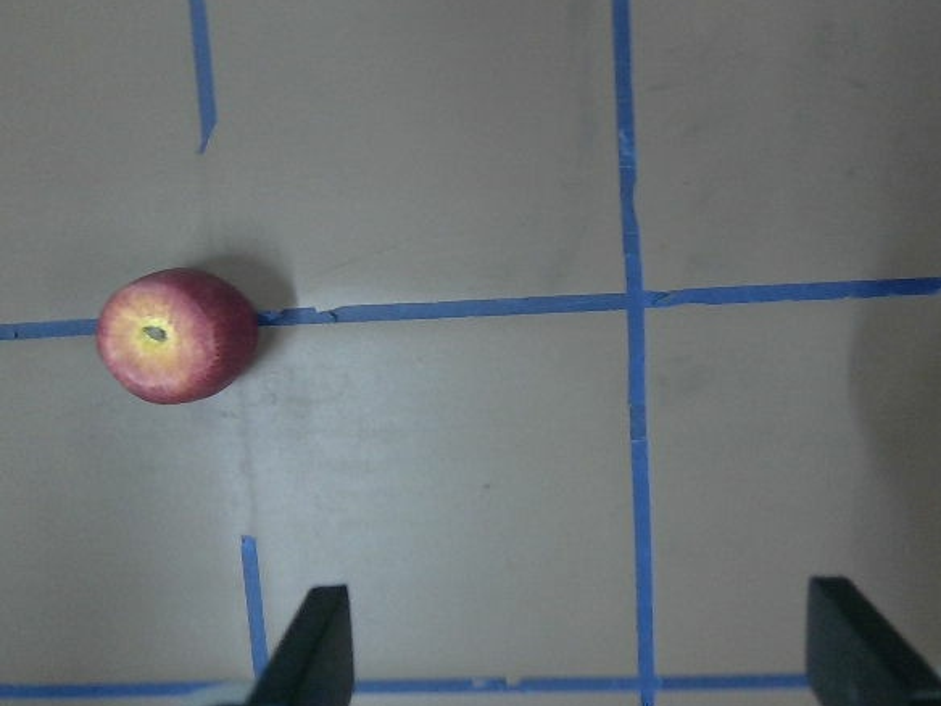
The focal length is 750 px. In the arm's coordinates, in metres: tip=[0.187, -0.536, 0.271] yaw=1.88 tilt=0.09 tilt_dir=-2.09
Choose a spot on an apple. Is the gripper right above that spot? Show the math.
Apple: at (178, 332)
Spot straight below the gripper: (570, 403)
Offset right in the picture ~ -0.204 m
Offset up in the picture ~ 0.049 m
Picture right, in the arm's axes = (cos(yaw), sin(yaw)) = (cos(1.88), sin(1.88)) = (-0.304, 0.953)
Picture up, in the arm's axes = (-sin(yaw), cos(yaw)) = (-0.953, -0.304)
Move = offset right * picture right + offset up * picture up = -0.204 * (-0.304, 0.953) + 0.049 * (-0.953, -0.304) = (0.015, -0.209) m
Target = tip + move = (0.187, -0.536) + (0.015, -0.209) = (0.202, -0.745) m
Length of the move = sqrt(0.015**2 + (-0.209)**2) = 0.210 m
Lined up (within 0.02 m)? 0.210 >= 0.02, so no
